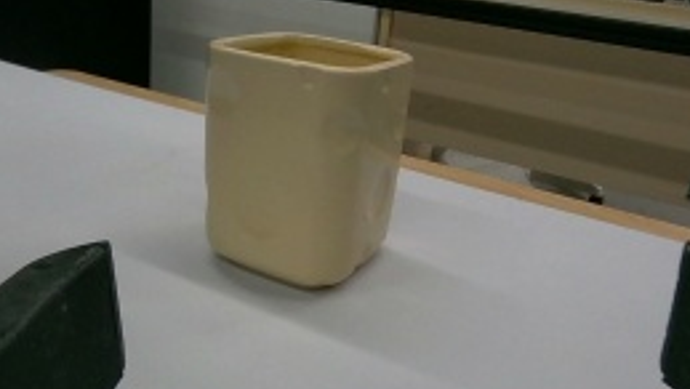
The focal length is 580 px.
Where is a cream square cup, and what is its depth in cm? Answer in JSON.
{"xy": [305, 174], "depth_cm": 25.5}
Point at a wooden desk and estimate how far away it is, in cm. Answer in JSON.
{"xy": [632, 81], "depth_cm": 129.0}
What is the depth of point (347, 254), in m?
0.280
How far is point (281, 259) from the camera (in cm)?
27.8
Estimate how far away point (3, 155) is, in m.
0.405
